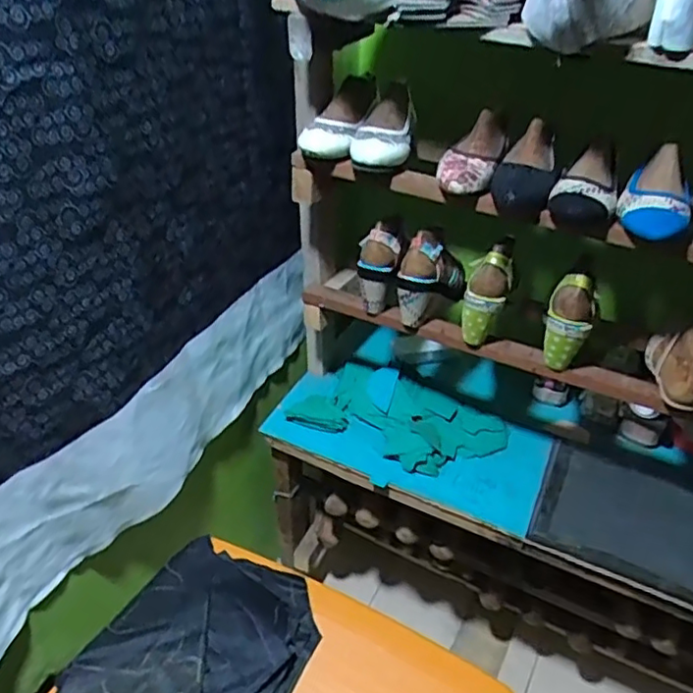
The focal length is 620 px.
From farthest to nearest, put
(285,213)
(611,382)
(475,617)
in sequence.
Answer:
(475,617) > (285,213) > (611,382)

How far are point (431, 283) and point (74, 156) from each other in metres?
0.54

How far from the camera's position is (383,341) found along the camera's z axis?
134.3 cm

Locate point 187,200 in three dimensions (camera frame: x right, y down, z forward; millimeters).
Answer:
(-225, -207, 880)

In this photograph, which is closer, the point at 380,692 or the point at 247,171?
the point at 380,692

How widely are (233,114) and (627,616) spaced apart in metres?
1.09

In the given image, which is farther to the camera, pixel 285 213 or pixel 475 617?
pixel 475 617

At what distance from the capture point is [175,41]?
77.5 centimetres

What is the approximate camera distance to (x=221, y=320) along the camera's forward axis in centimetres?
106.4

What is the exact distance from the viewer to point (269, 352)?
124.8 centimetres

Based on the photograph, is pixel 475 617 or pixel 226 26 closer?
pixel 226 26

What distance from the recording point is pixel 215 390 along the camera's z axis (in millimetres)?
1109

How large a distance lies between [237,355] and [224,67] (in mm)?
493

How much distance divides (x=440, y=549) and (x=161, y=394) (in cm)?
64.0

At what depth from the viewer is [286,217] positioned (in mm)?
1075

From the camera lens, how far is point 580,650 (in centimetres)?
134.0

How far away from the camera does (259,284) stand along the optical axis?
1133 millimetres

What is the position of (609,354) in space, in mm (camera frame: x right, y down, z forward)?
(520, 17, 1226)

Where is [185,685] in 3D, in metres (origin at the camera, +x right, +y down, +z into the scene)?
(-0.180, 0.378, 0.690)

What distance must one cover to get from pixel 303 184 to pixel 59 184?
395mm

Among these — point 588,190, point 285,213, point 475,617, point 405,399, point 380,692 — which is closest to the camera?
point 380,692

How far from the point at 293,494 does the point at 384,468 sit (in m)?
0.30

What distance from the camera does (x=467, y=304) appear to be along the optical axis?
956mm
